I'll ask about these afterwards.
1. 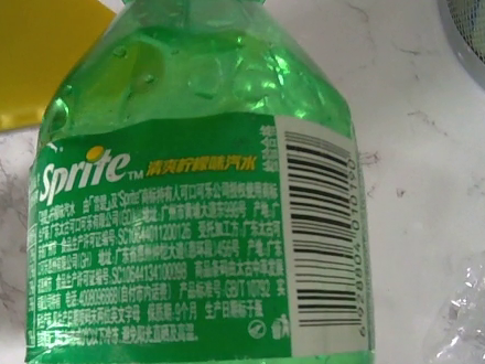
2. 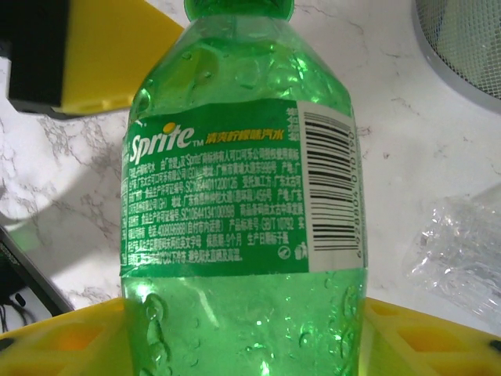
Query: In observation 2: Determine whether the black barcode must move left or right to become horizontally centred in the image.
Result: left
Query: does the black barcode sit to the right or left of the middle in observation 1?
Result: right
